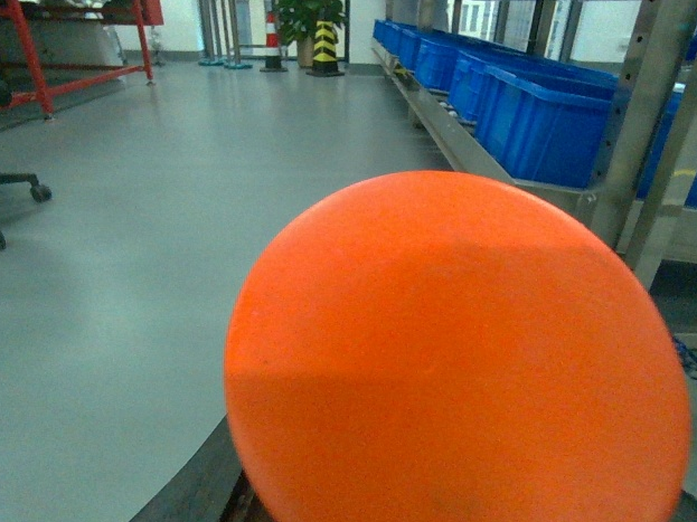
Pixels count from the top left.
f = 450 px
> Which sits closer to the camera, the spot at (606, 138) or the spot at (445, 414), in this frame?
I'd say the spot at (445, 414).
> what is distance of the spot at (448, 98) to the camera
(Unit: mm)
Depth: 1475 mm.
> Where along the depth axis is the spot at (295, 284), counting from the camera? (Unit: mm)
74 mm, roughly.
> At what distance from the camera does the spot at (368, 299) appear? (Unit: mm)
I'd estimate 70 mm.
